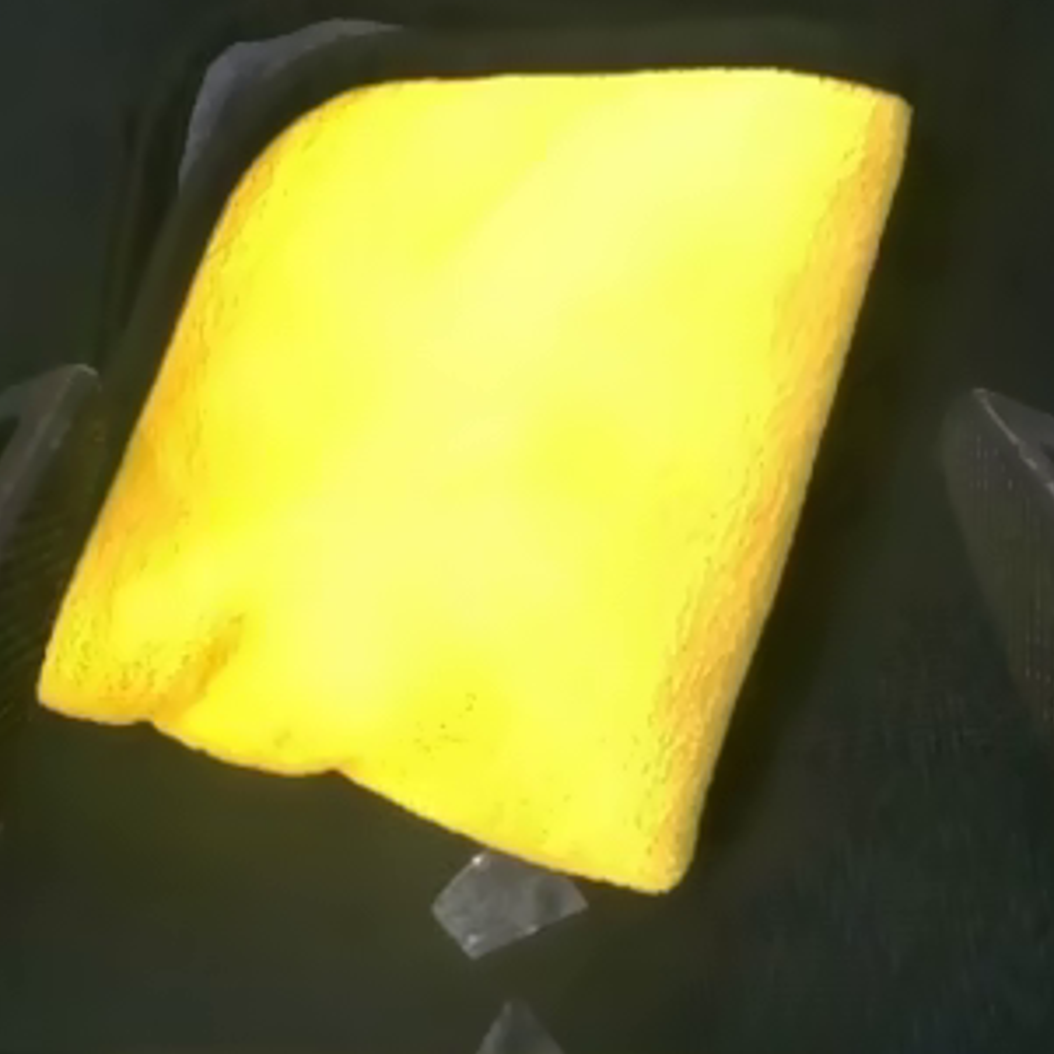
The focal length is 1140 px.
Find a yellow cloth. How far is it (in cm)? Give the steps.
Position in the image: (421, 590)
Opposite edges: (360, 780), (583, 76)
Size in the image = √((583 − 360)² + (780 − 76)²) = 738 px
Physical size ≈ 12.6 cm
Distance = focal length × physical size / size in the image = 1140 × 12.6 / 738 = 19.5 cm
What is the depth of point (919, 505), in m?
0.208
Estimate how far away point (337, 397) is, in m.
0.198
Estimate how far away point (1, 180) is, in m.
0.286
